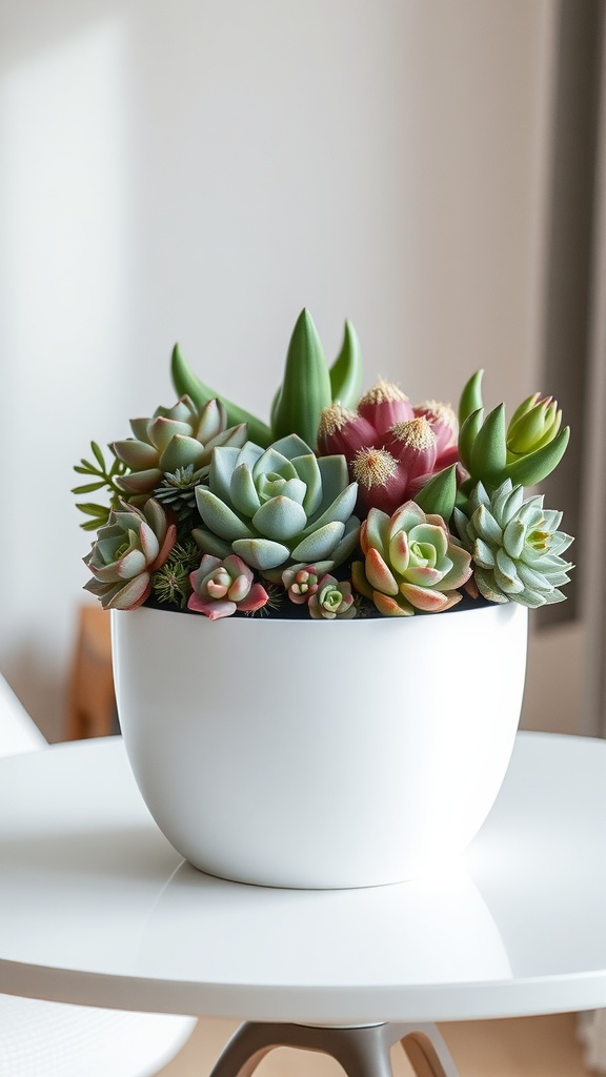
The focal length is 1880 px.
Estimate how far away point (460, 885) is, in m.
1.034
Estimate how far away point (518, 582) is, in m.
0.990
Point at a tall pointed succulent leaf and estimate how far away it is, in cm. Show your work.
Pixel: (303, 385)
Edges: (300, 437), (308, 312)
Apparent size = √((308 − 300)² + (437 − 312)²) = 125 px
Actual size ≈ 7.3 cm
Depth = focal length × actual size / apparent size = 1880 × 7.3 / 125 = 109.8 cm
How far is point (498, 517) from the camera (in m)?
0.994
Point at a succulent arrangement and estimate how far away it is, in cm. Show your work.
Pixel: (328, 500)
Edges: (78, 504), (539, 495)
Apparent size = √((539 − 78)² + (504 − 495)²) = 461 px
Actual size ≈ 24.7 cm
Depth = focal length × actual size / apparent size = 1880 × 24.7 / 461 = 100.7 cm
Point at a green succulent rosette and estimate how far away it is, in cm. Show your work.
Pixel: (277, 507)
Edges: (198, 499), (357, 519)
Apparent size = √((357 − 198)² + (519 − 499)²) = 160 px
Actual size ≈ 8.4 cm
Depth = focal length × actual size / apparent size = 1880 × 8.4 / 160 = 98.7 cm
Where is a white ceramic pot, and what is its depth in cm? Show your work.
Pixel: (319, 738)
Edges: (125, 743), (513, 735)
Apparent size = √((513 − 125)² + (743 − 735)²) = 388 px
Actual size ≈ 20.6 cm
Depth = focal length × actual size / apparent size = 1880 × 20.6 / 388 = 99.8 cm
